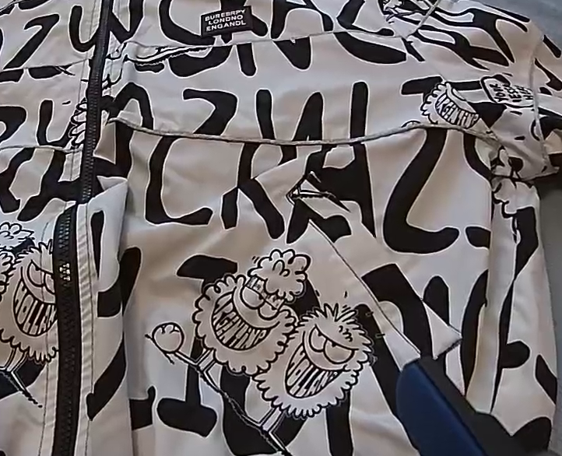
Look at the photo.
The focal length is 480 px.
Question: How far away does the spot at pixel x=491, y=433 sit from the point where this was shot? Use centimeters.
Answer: I'd estimate 8.1 cm.

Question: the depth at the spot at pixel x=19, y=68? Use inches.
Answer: Depth: 11.7 in.

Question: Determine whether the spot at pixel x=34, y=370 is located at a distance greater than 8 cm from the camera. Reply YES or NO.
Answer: YES

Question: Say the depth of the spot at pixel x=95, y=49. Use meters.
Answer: Maybe 0.311 m.

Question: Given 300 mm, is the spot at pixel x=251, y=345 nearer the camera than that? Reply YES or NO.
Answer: YES

